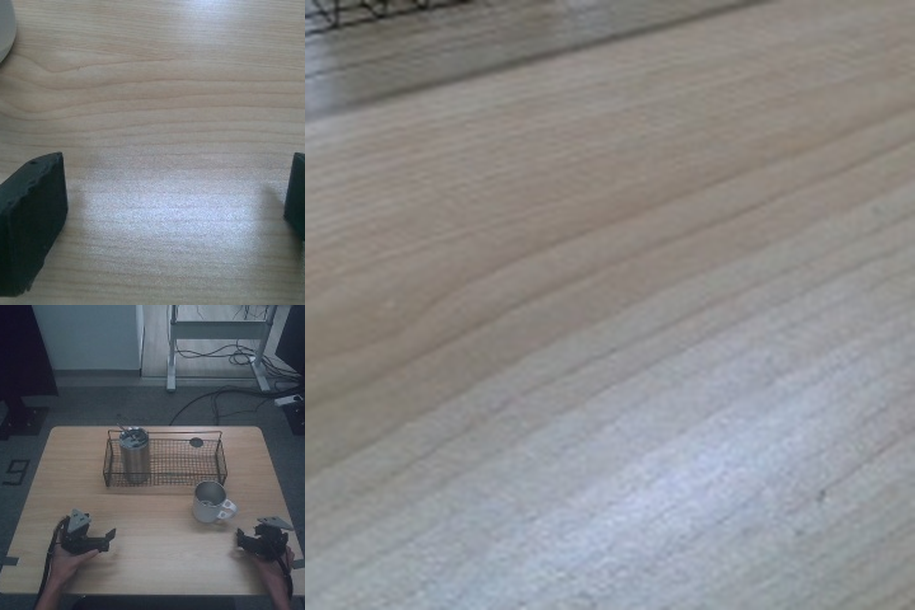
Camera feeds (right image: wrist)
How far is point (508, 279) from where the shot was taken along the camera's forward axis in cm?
17.5

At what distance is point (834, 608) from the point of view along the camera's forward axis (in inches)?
5.49

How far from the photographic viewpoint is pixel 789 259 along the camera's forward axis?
0.192 metres

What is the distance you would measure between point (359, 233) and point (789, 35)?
148 mm

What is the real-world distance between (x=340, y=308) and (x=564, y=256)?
5.0 cm

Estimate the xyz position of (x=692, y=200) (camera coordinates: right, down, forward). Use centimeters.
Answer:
(1.9, -2.5, 20.0)

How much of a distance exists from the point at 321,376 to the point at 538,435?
44mm

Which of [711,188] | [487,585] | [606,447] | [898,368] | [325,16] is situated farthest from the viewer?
[325,16]

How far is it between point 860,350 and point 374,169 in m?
0.117

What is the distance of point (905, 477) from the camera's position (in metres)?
0.159

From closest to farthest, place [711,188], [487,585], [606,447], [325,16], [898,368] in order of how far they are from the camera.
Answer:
[487,585] < [606,447] < [898,368] < [711,188] < [325,16]

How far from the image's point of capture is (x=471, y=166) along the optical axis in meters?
0.196

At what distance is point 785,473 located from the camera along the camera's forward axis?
6.11 inches

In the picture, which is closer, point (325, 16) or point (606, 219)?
point (606, 219)

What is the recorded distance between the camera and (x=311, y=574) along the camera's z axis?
0.128 metres

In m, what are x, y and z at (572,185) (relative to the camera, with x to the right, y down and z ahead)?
(-0.009, -0.028, 0.197)

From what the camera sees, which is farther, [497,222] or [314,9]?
[314,9]

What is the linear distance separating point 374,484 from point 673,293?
7.6 centimetres

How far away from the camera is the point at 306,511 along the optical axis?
13.5 centimetres

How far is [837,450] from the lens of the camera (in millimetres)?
160

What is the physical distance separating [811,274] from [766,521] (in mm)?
65

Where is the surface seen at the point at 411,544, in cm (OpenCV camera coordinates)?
(-3.4, 4.1, 13.4)

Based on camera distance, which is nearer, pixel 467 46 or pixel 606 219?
pixel 606 219
